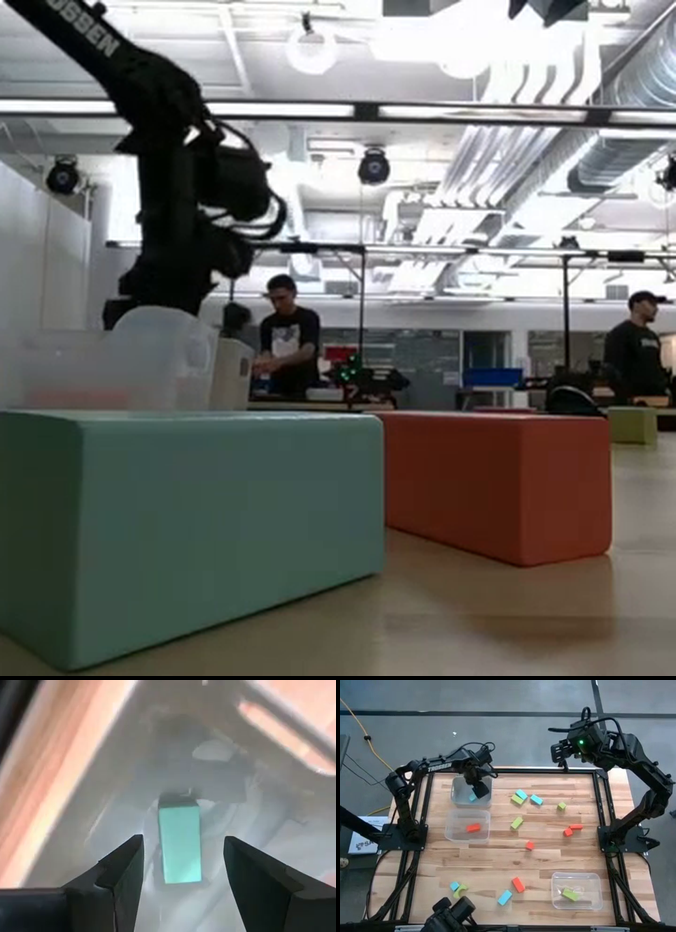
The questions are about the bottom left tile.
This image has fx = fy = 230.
I'd like the real length of the cyan block at [179, 848], please. No need to be exact.
=> I'd say 0.07 meters.
open gripper how much for the cyan block at [179, 848]? No need to be exact.
=> Somewhere near 0.03 meters.
